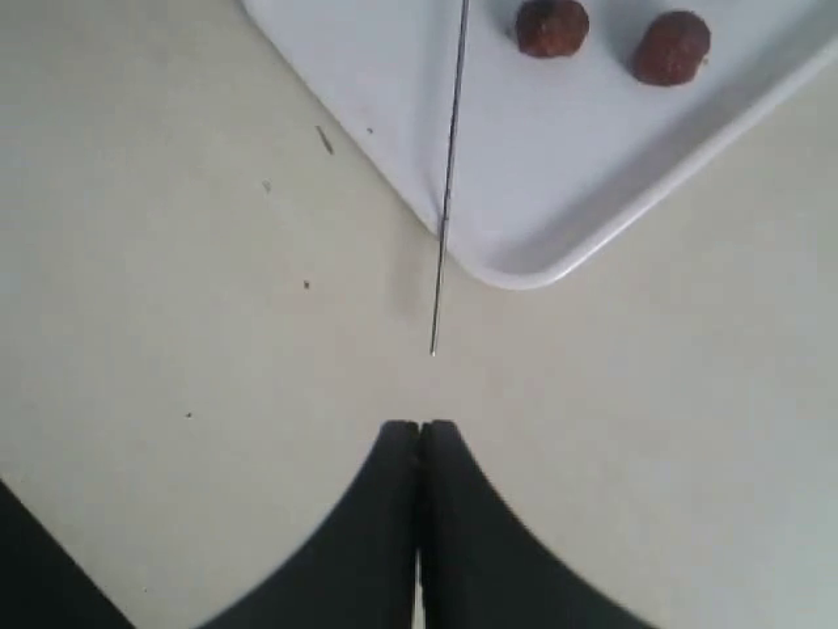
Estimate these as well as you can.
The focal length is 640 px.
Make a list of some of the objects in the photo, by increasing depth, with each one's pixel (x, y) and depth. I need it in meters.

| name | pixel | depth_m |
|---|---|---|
| brown round ball | [671, 53] | 0.237 |
| brown round ball | [544, 28] | 0.242 |
| white plastic tray | [557, 157] | 0.263 |

